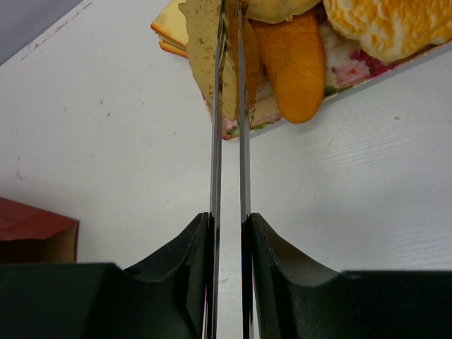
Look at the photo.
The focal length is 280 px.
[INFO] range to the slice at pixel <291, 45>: 268mm.
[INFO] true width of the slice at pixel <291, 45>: 56mm.
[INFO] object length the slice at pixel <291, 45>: 99mm.
